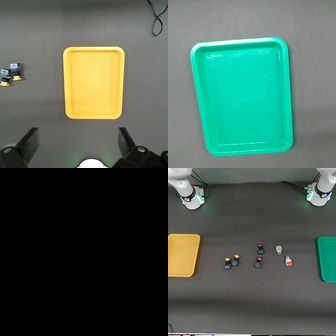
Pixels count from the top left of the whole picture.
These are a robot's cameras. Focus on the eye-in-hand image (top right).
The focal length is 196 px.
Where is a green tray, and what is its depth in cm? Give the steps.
Position in the image: (242, 95)
Edge pixels: (238, 40), (247, 154)
Size in the image = sqrt((247 - 238)^2 + (154 - 40)^2) = 114 px
Real size ≈ 33.0 cm
Depth = focal length * real size / size in the image = 196 * 33.0 / 114 = 56.7 cm
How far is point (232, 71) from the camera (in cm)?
56.1
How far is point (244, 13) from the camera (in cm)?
52.4
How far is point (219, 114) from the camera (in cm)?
59.2
